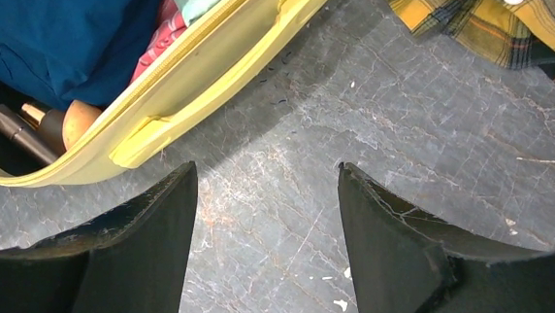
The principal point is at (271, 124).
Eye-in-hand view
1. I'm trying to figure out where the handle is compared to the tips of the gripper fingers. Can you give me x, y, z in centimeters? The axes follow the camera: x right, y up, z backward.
[2.3, 10.4, -12.5]
